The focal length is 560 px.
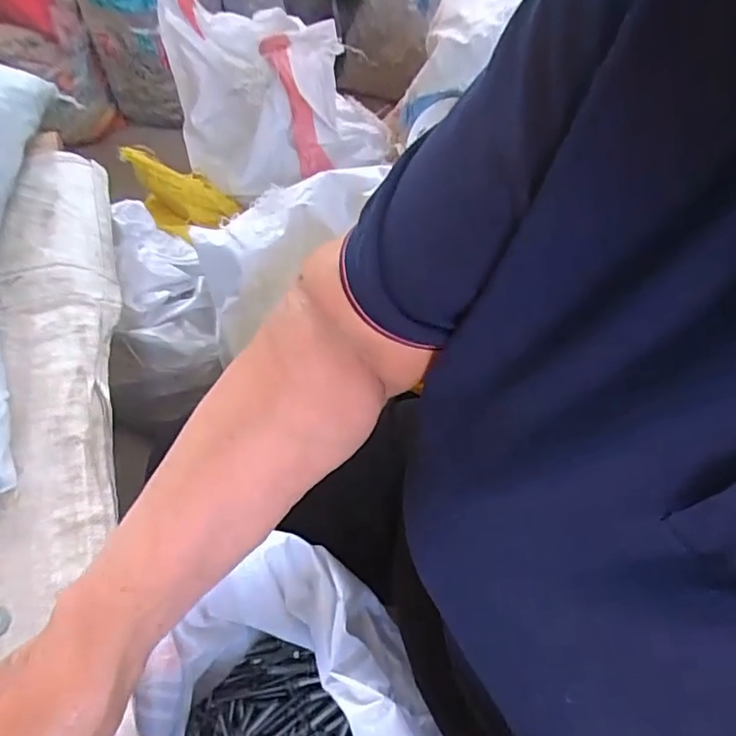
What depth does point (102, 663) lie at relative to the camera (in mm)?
269

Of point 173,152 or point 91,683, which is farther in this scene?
point 173,152

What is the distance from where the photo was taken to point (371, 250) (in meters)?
0.30

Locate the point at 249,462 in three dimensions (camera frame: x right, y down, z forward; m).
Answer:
(-0.064, 0.051, 0.299)

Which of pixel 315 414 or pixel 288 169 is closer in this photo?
pixel 315 414

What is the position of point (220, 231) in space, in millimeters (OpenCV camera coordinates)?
(-185, -169, 715)

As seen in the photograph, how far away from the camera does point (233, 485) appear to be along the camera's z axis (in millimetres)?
298

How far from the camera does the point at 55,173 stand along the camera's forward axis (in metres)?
0.64

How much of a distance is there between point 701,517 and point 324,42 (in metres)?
0.74

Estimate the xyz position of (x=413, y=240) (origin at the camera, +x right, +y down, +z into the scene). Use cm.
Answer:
(2.2, -6.2, 28.2)

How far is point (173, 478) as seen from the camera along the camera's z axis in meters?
0.30

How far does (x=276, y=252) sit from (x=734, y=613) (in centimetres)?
62.1

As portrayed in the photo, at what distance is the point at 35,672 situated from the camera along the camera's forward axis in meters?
0.26

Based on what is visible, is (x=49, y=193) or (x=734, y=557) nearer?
(x=734, y=557)

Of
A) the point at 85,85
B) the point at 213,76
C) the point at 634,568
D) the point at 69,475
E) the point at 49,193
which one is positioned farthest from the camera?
the point at 85,85

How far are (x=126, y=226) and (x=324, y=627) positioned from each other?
49.0 centimetres

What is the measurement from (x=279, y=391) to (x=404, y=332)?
0.07m

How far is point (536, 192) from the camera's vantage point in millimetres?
218

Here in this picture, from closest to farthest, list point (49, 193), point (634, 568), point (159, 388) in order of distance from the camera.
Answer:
point (634, 568)
point (49, 193)
point (159, 388)

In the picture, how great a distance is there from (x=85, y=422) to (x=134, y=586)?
22.7cm

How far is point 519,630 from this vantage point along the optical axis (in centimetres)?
26.5

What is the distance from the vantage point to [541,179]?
0.21 metres

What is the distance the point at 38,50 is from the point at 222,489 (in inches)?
53.78
